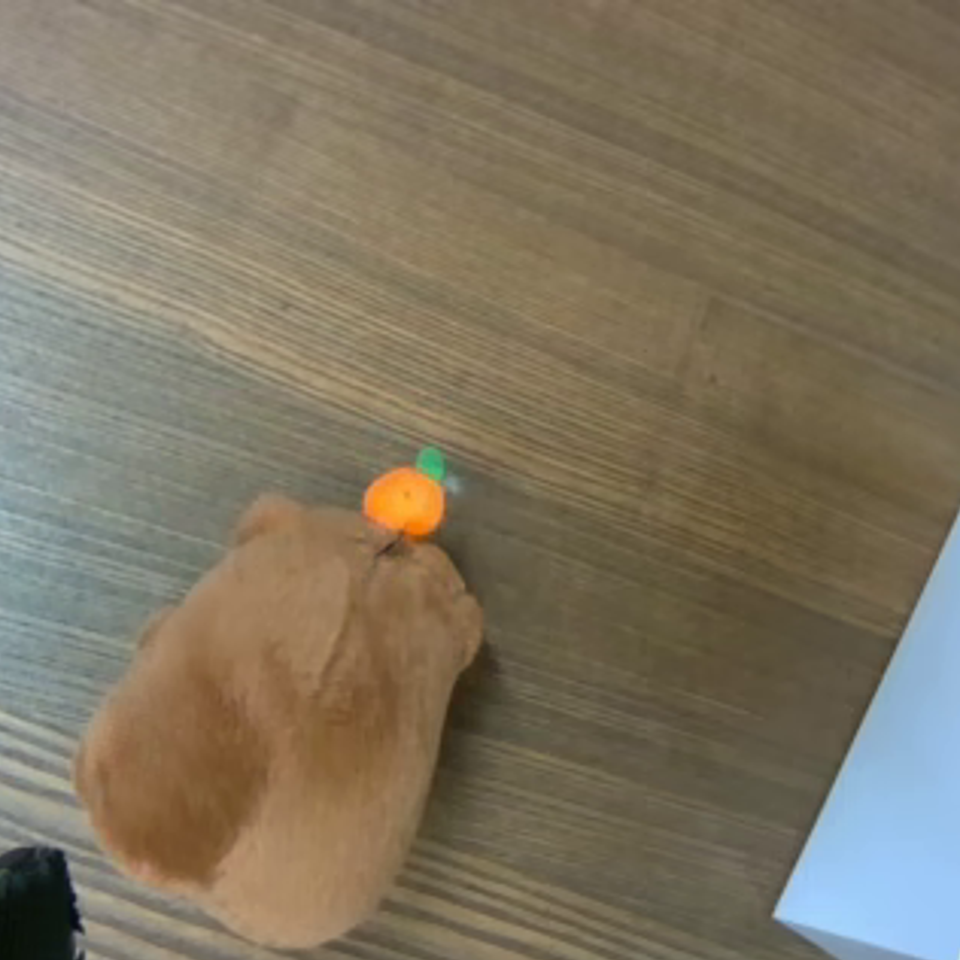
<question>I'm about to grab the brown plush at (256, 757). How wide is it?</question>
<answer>Approximately 7.7 centimetres.</answer>
